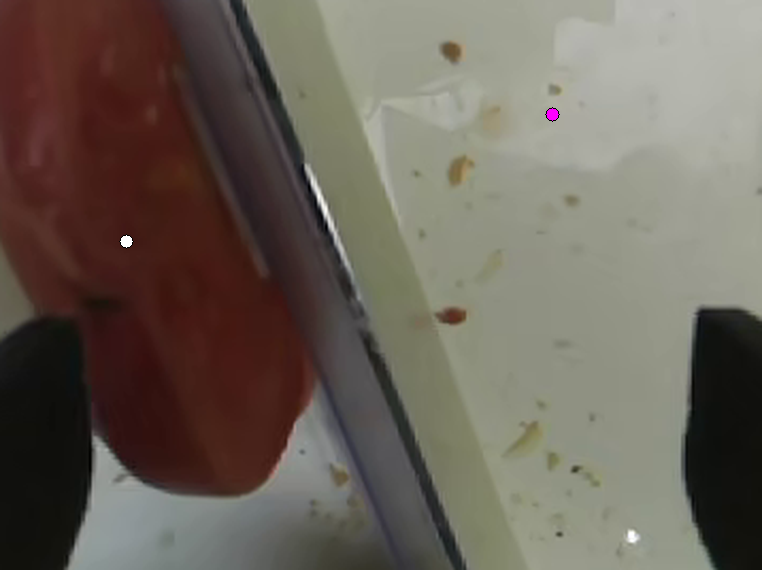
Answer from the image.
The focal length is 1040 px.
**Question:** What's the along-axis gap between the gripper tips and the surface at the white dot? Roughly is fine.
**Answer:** Approx. 1 in

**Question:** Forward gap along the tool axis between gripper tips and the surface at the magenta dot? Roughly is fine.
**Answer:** Approx. 3 in

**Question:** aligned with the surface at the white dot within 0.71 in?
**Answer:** No

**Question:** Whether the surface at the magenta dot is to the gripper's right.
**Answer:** Yes

